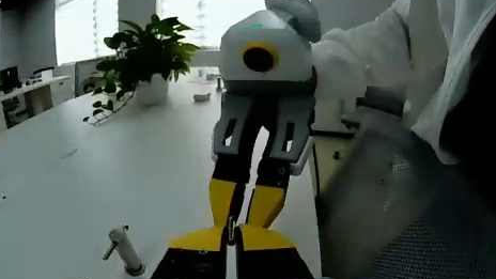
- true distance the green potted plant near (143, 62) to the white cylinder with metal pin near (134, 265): 72.4 centimeters
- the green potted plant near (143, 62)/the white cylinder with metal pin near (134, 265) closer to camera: The white cylinder with metal pin
